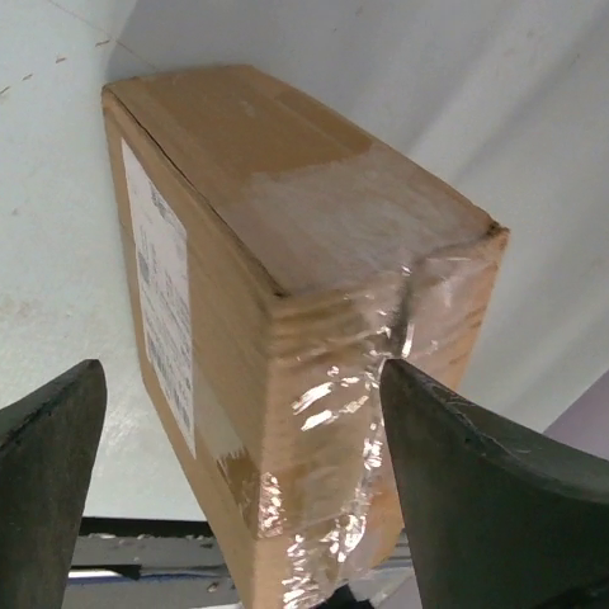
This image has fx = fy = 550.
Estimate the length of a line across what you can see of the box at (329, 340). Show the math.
Real span: about 21.5 cm
Edges: (292, 88), (363, 570)
Span in pixels = sqrt((363 - 292)^2 + (570 - 88)^2) = 487 px
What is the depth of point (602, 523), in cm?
5.7
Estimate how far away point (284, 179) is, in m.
0.18
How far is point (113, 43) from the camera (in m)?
0.23
